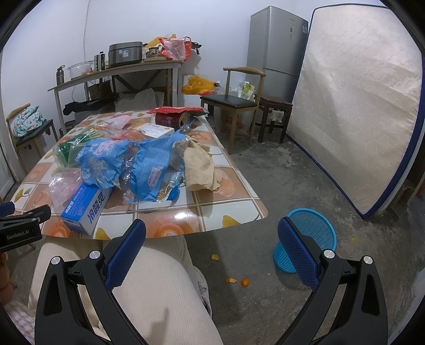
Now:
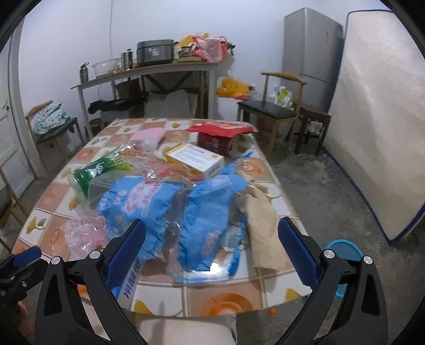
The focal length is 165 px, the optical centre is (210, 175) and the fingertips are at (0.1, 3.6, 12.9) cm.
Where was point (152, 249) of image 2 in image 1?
[112, 179]
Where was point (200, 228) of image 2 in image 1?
[147, 163]
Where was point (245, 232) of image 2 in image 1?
[184, 170]
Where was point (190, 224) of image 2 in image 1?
[140, 161]
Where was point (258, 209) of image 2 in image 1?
[193, 152]
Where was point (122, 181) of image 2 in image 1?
[95, 140]
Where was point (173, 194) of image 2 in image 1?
[129, 143]
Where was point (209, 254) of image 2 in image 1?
[155, 186]
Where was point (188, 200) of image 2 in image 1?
[139, 146]
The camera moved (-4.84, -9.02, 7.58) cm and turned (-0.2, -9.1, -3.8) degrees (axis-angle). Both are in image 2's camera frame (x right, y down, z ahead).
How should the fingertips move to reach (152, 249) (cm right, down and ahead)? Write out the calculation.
Match in image 1: (112, 179)
Lens distortion: too large to triangulate
Depth by eye ≈ 17.0 cm
Right of the camera ≈ -6.8 cm
Down from the camera ≈ 8.7 cm
Offset = (right, down, depth) - fingertips = (-6.8, 8.7, 17.0) - (0.1, 3.6, 12.9) = (-6.9, 5.1, 4.1) cm
Would closing now pinch that exact spot? no
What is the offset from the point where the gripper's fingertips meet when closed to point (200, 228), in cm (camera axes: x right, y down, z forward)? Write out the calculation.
Match in image 1: (147, 163)
Lens distortion: small
Without the rotation = (147, 163) rotated by (0.2, 9.1, 3.8) degrees = (176, 160)
Parallax in y = 160 - 228 = -68 px
Pixels from centre = 160 - 175 = -15 px
Depth = (focal length · move down - pixels from centre · move ahead) / parallax = (165 · (-9.02) - (-15) · 7.58) / (-68) = (-1488.3 - (-113.7)) / (-68) = -1374.6 / (-68) = 20.2 cm
Right of the camera ≈ -1.3 cm
Down from the camera ≈ 6.8 cm
Offset = (right, down, depth) - fingertips = (-1.3, 6.8, 20.2) - (0.1, 3.6, 12.9) = (-1.4, 3.2, 7.3) cm
Would closing now pinch that exact spot? no
